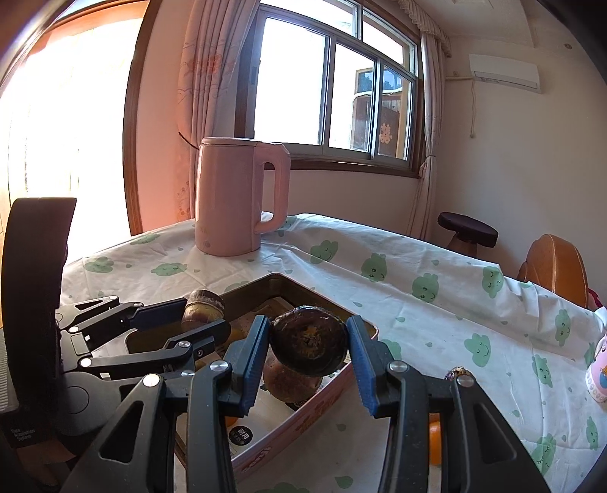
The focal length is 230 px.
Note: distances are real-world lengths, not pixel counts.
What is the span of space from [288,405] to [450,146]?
8.679 feet

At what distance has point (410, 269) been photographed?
34.8cm

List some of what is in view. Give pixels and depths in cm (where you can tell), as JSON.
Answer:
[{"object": "orange fruit", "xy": [434, 442]}, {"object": "dark round passion fruit", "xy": [308, 346], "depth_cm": 10.8}, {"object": "pink cartoon cup", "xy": [598, 374]}]

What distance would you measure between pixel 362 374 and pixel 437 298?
29.9 centimetres

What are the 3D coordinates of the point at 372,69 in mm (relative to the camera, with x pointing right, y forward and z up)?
(542, 1361, 1560)

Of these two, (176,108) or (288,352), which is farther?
(176,108)

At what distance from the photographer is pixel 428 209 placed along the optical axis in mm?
2059

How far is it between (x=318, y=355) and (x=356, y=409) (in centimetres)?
11.4

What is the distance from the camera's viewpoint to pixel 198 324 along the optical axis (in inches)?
6.00

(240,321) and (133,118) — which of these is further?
(133,118)

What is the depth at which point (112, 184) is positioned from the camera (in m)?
0.741

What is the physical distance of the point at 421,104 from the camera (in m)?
1.686

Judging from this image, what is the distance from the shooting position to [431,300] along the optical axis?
0.326 m

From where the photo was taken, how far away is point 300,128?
4.197ft

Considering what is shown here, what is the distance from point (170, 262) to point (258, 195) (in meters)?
0.205

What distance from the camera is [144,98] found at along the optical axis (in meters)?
0.635

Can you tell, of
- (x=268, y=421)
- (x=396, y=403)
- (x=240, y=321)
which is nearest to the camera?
(x=396, y=403)

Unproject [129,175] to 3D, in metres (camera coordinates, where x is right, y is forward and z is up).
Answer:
(-0.788, 0.766, 0.384)
